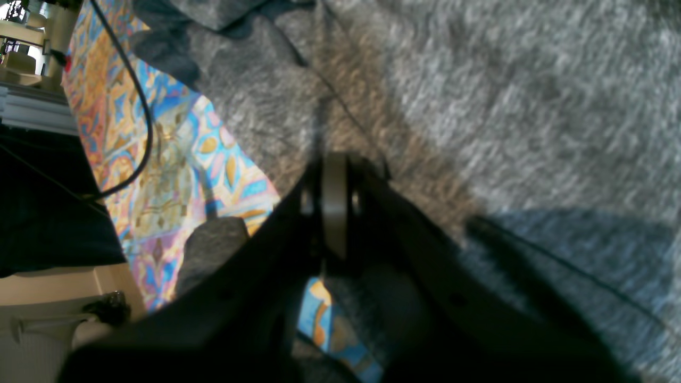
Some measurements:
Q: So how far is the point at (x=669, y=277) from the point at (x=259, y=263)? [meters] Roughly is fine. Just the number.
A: 0.09
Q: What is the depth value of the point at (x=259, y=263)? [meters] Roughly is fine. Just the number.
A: 0.07
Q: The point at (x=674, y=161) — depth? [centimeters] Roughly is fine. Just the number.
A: 6
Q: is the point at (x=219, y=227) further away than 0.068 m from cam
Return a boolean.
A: True
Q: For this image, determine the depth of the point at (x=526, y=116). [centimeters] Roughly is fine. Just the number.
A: 8
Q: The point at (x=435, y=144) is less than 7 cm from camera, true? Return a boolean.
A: False
